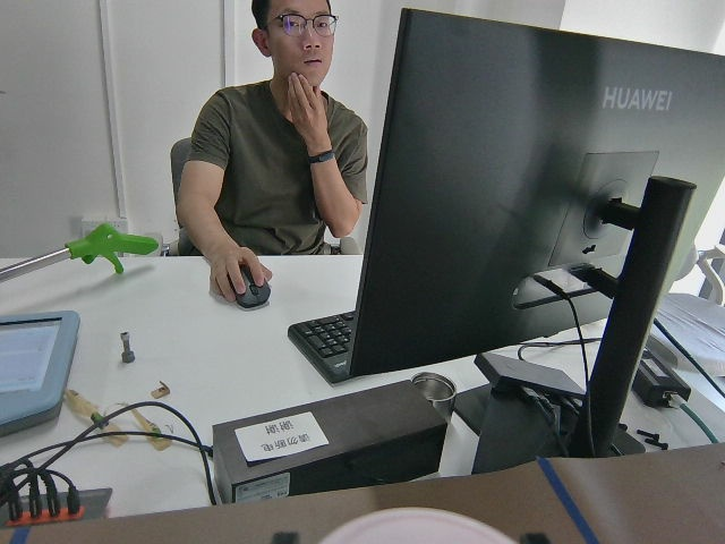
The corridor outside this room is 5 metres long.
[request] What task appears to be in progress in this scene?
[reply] A person using a computer.
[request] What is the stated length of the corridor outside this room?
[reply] The corridor is stated to be 5 metres long.
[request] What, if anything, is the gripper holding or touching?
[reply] Unclear; no grasp is plainly visible.
[request] i need the depth for the person at pixel x=276, y=136
Answer in centimetres. No need to be exact. Answer in JSON.
[reply] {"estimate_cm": 129}
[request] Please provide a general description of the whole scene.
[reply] A person wearing glasses and a dark green T-shirt sits at a white desk, with one hand on a computer mouse and the other raised to the chin. A large black monitor, seen from behind, stands on the desk near a keyboard, a dark box with a white paper label, and several cables. A tablet-like device and a metal rod with a green handle are visible on the left.
